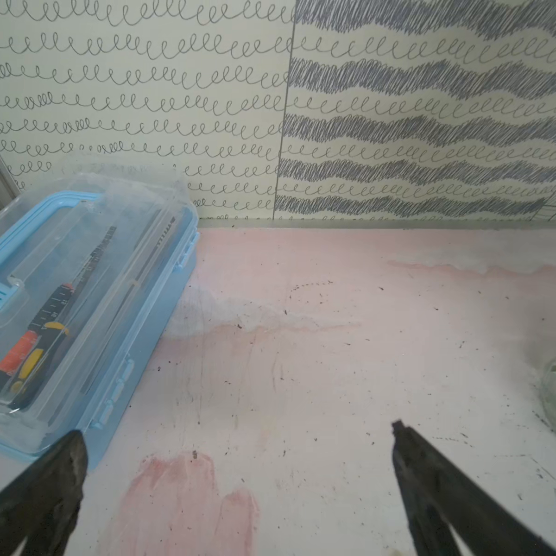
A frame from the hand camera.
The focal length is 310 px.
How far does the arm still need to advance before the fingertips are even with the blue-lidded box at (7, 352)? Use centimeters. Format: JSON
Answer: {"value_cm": 11.9}
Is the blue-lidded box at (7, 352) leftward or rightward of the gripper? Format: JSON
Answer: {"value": "left"}
